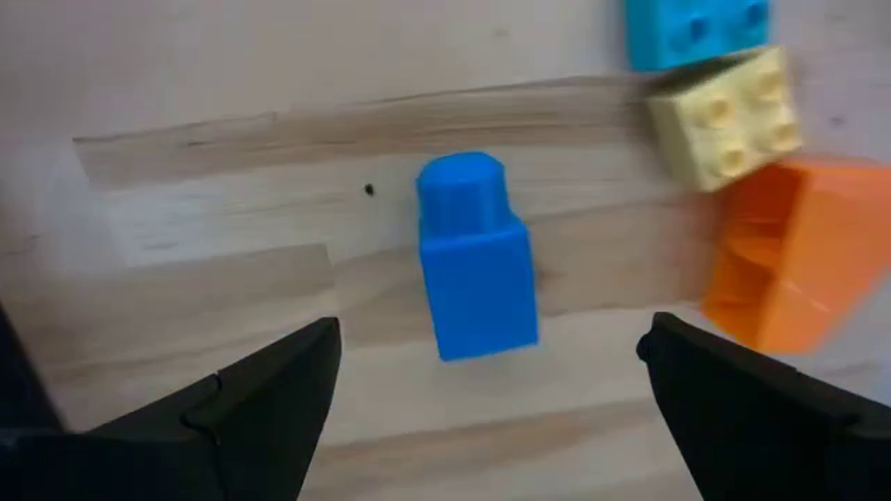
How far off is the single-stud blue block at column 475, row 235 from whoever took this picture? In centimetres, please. Its depth is about 12.1cm.
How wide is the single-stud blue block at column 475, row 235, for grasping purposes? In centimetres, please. 3.0cm wide.
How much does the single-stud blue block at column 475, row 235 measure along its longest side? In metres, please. 0.058m, roughly.
